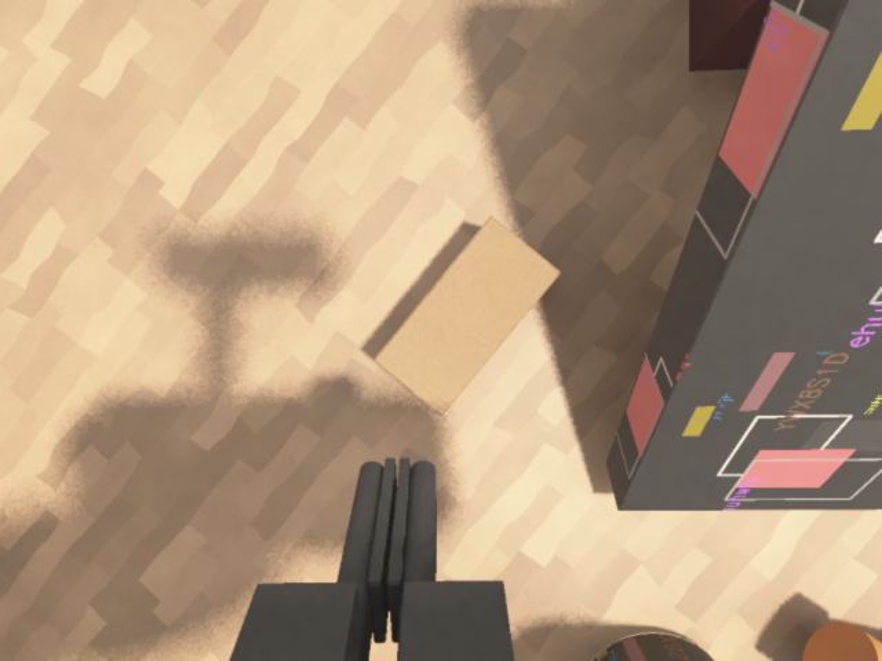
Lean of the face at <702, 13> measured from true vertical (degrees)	0°
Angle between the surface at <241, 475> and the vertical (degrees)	90°
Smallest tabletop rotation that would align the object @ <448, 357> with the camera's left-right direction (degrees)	51°
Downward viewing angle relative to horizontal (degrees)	87°
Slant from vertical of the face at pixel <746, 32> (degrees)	0°
